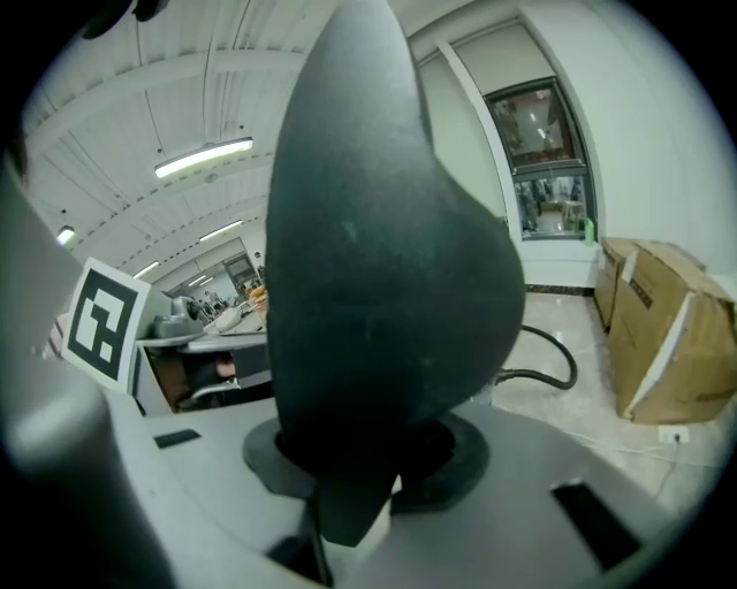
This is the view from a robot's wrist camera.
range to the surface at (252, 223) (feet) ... 15
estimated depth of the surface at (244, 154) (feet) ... 6
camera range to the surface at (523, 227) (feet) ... 4
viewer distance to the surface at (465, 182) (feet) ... 5
